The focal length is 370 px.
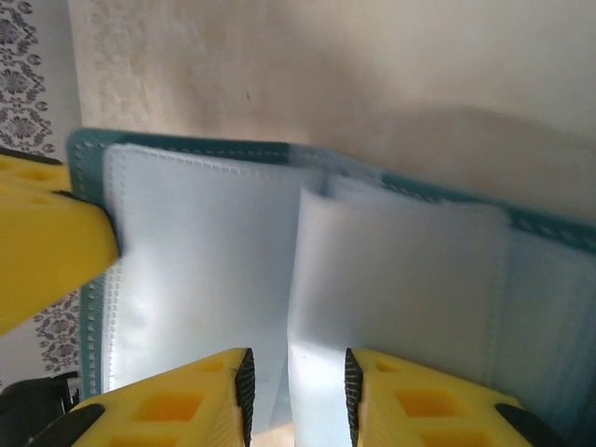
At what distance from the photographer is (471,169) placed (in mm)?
74

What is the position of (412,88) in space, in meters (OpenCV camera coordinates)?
(0.025, -0.031, 0.082)

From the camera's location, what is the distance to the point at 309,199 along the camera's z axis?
9.1 cm

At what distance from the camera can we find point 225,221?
95mm

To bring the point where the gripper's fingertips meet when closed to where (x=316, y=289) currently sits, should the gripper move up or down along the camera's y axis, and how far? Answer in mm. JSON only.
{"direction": "up", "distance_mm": 19}

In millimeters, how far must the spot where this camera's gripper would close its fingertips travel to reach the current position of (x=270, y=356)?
23

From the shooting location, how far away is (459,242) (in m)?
0.069

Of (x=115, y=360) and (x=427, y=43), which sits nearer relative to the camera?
(x=427, y=43)

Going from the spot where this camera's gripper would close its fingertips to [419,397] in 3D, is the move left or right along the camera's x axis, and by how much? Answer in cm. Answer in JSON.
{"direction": "right", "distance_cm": 2.3}

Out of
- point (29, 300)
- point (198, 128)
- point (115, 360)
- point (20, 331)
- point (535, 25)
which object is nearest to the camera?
point (535, 25)

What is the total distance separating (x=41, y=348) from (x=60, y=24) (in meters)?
0.541

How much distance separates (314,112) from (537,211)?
0.067 meters

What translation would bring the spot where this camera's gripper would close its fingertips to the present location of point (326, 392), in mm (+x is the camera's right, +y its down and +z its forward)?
(8, 12, 12)

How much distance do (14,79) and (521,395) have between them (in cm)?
62.3

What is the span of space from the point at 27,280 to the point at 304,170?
0.069 metres

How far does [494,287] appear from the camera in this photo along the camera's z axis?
6.6cm

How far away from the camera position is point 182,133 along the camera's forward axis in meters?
0.200

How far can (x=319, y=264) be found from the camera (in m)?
0.092

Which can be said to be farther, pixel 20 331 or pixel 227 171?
pixel 20 331

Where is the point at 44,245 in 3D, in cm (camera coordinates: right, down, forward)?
(-5.8, 0.4, 8.3)

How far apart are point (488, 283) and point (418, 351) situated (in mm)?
22

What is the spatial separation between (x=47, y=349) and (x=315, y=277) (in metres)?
0.763

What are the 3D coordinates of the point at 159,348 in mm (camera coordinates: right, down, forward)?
(-41, 36, 107)

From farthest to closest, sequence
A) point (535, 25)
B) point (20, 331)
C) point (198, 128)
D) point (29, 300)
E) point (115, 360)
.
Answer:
1. point (20, 331)
2. point (198, 128)
3. point (115, 360)
4. point (29, 300)
5. point (535, 25)

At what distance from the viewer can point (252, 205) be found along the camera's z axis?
0.307 ft

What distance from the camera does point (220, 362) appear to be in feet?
0.264

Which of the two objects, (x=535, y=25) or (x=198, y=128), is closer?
(x=535, y=25)
